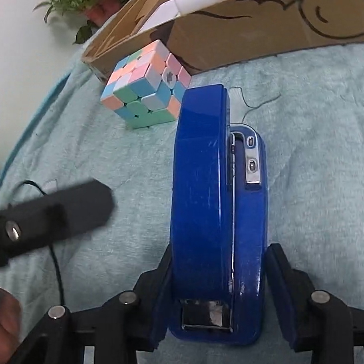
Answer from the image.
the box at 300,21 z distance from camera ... 150 mm
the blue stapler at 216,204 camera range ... 109 mm
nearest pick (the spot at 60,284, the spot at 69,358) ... The spot at 69,358
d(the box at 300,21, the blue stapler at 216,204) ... 166 mm
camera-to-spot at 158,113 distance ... 225 mm
